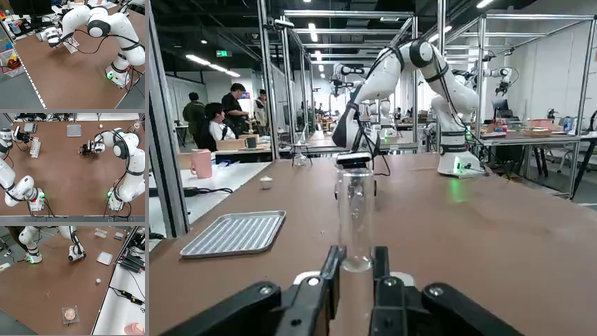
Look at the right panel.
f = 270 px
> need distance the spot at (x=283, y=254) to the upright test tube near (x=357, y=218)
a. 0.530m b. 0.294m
a.
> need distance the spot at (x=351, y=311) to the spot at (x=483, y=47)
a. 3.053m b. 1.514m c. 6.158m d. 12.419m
a.
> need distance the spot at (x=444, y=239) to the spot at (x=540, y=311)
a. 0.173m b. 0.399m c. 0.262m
c.
